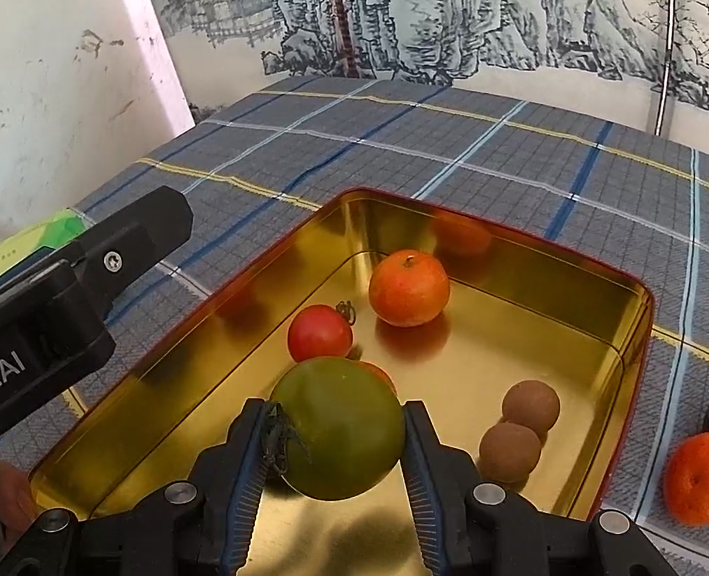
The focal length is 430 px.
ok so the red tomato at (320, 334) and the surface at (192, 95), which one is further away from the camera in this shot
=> the surface at (192, 95)
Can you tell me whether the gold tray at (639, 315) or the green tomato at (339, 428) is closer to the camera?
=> the green tomato
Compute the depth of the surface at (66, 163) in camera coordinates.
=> 0.814 meters
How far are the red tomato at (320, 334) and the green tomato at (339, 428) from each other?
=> 0.100 meters
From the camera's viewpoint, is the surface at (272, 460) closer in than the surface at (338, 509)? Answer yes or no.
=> yes
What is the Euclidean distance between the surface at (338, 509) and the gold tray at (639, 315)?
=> 0.157 meters
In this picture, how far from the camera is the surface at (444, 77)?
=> 0.595 meters
